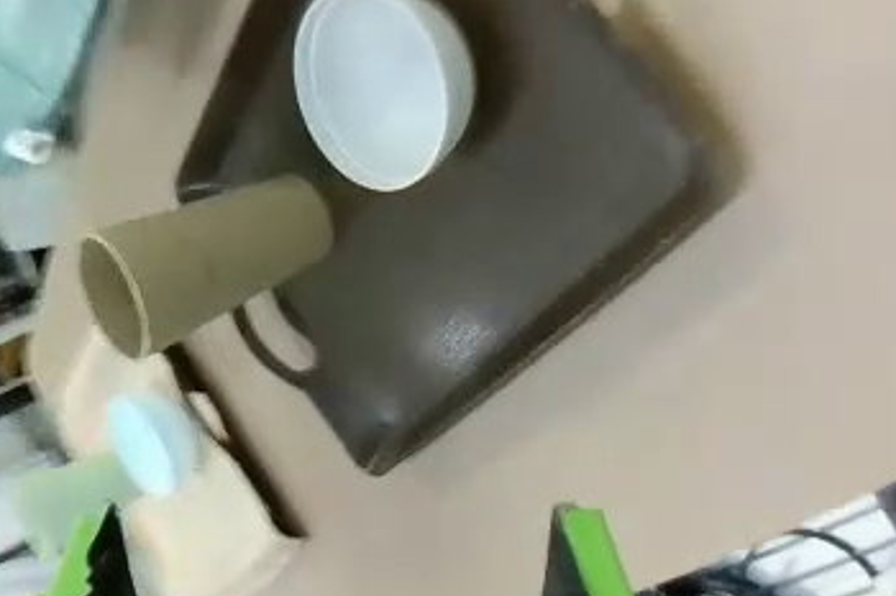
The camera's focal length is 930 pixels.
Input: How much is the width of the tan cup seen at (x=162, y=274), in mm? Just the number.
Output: 71
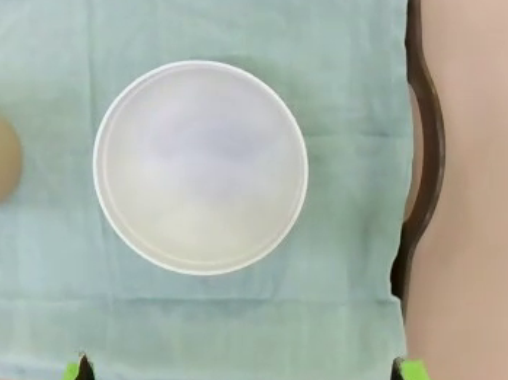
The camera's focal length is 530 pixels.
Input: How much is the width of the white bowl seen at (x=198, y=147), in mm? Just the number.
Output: 114
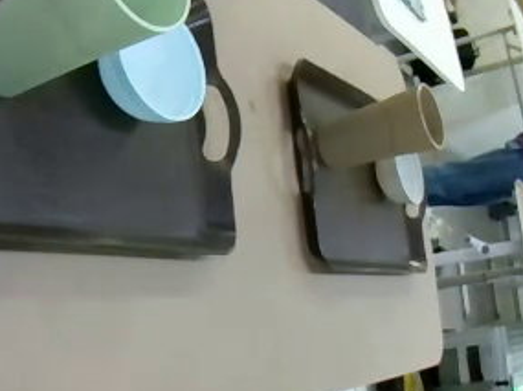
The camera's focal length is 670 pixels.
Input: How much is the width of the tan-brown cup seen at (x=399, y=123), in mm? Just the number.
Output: 75
